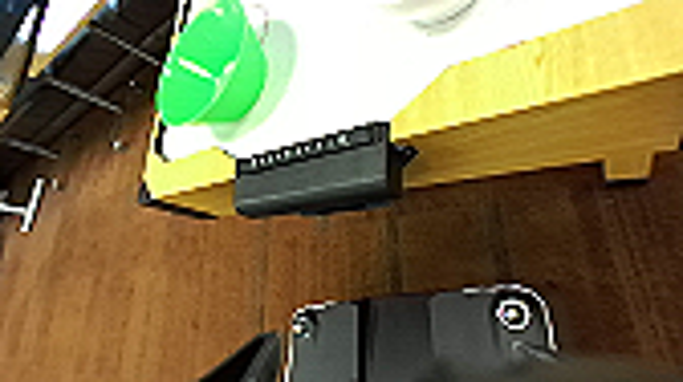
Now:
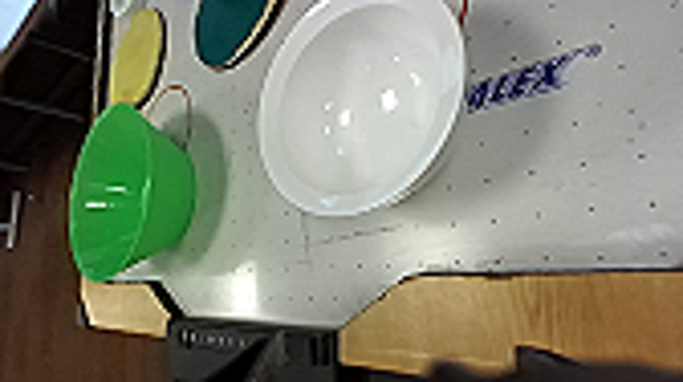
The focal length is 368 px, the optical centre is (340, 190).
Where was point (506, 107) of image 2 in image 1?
out of view
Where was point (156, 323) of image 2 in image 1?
[221, 172]
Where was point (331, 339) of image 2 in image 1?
[384, 128]
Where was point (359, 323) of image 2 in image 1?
[407, 111]
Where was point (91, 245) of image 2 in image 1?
[174, 112]
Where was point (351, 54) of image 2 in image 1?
out of view
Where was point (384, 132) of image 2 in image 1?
out of view
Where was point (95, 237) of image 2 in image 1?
[178, 108]
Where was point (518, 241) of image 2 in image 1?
[529, 33]
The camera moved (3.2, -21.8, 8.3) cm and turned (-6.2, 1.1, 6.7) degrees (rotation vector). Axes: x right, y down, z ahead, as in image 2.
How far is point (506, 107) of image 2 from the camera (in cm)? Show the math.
Match in image 1: out of view, so can't triangulate
Depth ≈ 23.3 cm
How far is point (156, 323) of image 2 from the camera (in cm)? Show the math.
Match in image 1: (221, 172)
Lens distortion: small
With the camera's turn undone = (221, 172) rotated by (6.2, -1.1, -6.7) degrees = (208, 146)
Shift in y = 146 - 323 = -177 px
Pixels from centre = 146 - 190 = -44 px
Depth = (focal length · move down - pixels from centre · move ahead) / shift = (368 · (-21.8) - (-44) · 8.3) / (-177) = (-8022.4 - (-365.2)) / (-177) = -7657.2 / (-177) = 43.3 cm
